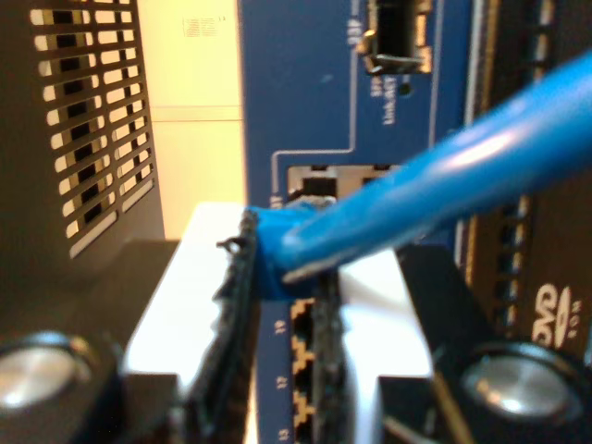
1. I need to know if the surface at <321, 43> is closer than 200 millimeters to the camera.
Yes
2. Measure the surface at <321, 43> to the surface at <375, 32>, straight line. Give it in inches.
0.4
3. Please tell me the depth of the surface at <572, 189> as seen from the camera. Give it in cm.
10.2
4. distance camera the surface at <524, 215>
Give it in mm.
104
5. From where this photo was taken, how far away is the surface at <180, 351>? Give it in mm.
66
